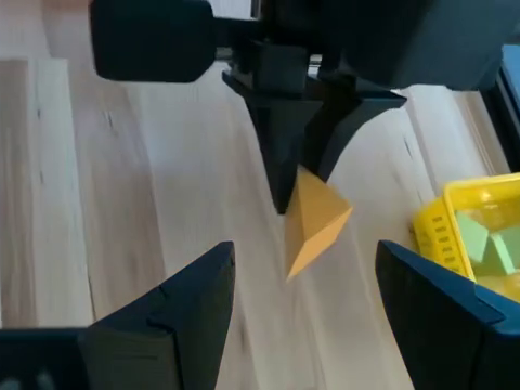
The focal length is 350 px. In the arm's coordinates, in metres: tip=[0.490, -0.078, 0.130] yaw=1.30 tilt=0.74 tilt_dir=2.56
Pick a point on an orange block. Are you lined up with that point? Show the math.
Orange block: at (319, 210)
Spot straight below the gripper: (238, 289)
Error right in the image: about 0.029 m
Error up in the image: about 0.035 m
Image right, in the arm's axes = (cos(yaw), sin(yaw)) = (cos(1.30), sin(1.30)) = (0.267, 0.964)
Image up, in the arm's axes = (-sin(yaw), cos(yaw)) = (-0.964, 0.267)
Move = error right * image right + error up * image up = 0.029 * (0.267, 0.964) + 0.035 * (-0.964, 0.267) = (-0.026, 0.037) m
Target = tip + move = (0.490, -0.078) + (-0.026, 0.037) = (0.464, -0.041) m
Length of the move = sqrt((-0.026)^2 + 0.037^2) = 0.045 m
Lined up (within 0.02 m)? 0.045 >= 0.02, so no
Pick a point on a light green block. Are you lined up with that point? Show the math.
Light green block: at (472, 232)
Spot straight below the gripper: (238, 289)
Error right in the image: about 0.170 m
Error up in the image: about 0.043 m
Image right, in the arm's axes = (cos(yaw), sin(yaw)) = (cos(1.30), sin(1.30)) = (0.267, 0.964)
Image up, in the arm's axes = (-sin(yaw), cos(yaw)) = (-0.964, 0.267)
Move = error right * image right + error up * image up = 0.170 * (0.267, 0.964) + 0.043 * (-0.964, 0.267) = (0.004, 0.175) m
Target = tip + move = (0.490, -0.078) + (0.004, 0.175) = (0.494, 0.097) m
Length of the move = sqrt(0.004^2 + 0.175^2) = 0.175 m
Lined up (within 0.02 m)? 0.175 >= 0.02, so no
